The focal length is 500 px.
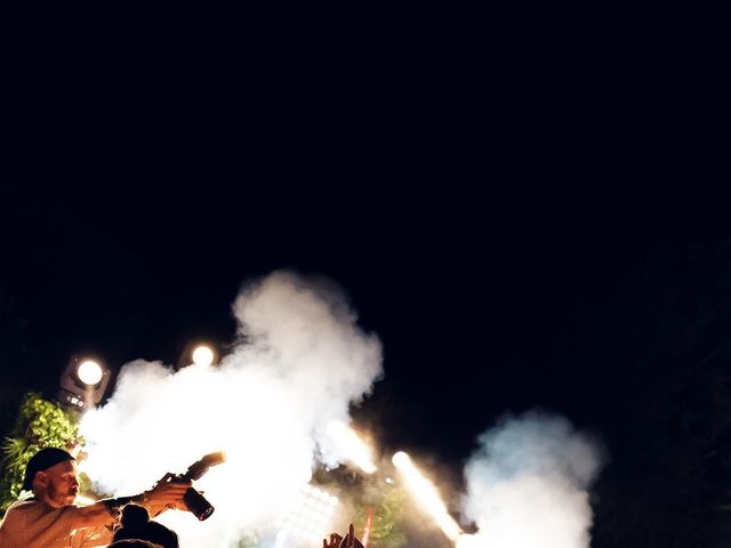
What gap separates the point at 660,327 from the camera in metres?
12.8

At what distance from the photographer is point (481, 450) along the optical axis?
16.3 m

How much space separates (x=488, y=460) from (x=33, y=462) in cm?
1444

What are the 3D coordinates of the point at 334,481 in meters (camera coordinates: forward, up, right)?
(15.57, -6.41, -0.97)

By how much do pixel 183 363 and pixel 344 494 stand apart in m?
10.2

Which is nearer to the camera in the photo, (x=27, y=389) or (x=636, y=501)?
(x=27, y=389)

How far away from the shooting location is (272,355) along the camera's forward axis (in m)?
10.9

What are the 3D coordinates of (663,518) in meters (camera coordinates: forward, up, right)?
(12.08, -5.88, 7.14)

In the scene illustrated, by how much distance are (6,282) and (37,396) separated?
5109 mm

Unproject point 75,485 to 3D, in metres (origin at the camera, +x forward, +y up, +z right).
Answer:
(3.52, -1.48, -2.02)

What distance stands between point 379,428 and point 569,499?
20.8 ft

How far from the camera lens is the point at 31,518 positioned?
10.0 feet

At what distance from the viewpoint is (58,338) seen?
37.6 ft

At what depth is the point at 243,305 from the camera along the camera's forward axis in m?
12.0

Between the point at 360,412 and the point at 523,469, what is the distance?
5.43m

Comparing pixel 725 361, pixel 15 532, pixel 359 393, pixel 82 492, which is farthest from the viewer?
pixel 359 393

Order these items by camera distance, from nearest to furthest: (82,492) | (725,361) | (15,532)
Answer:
(15,532) < (82,492) < (725,361)

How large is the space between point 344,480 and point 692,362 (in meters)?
10.3

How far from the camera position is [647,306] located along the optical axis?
13.0m

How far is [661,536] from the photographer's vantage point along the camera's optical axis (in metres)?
11.9

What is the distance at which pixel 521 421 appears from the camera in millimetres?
15266

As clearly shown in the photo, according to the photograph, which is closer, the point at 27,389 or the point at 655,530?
the point at 27,389

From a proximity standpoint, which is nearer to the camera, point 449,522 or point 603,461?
point 603,461
